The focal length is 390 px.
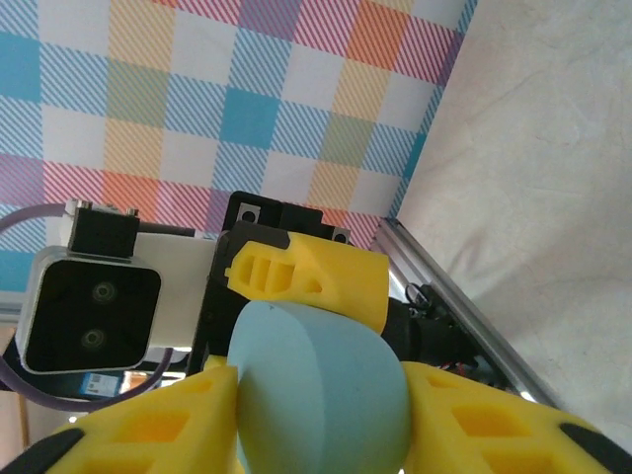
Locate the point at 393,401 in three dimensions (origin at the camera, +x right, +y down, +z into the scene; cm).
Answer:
(1.6, 3.2, 7.7)

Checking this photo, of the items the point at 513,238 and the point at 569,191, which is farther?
the point at 513,238

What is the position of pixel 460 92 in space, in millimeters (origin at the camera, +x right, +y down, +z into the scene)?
(226, -221, 584)

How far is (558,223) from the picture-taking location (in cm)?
39.7

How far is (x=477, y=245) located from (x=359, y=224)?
0.298 m

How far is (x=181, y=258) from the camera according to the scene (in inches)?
6.87

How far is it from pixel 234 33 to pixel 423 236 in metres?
0.430

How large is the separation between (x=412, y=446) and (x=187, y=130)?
635mm

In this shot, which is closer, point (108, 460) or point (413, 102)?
point (108, 460)

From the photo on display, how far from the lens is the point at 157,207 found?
678 mm

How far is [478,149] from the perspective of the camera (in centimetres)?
53.0

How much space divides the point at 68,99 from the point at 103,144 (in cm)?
7.7

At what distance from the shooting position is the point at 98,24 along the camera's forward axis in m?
0.541

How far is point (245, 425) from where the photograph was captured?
0.086m

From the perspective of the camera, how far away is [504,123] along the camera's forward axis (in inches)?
19.24

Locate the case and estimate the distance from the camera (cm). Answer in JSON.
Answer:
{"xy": [316, 385], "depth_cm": 7.3}

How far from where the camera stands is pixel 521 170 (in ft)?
1.484

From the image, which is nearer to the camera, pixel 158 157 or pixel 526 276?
pixel 526 276
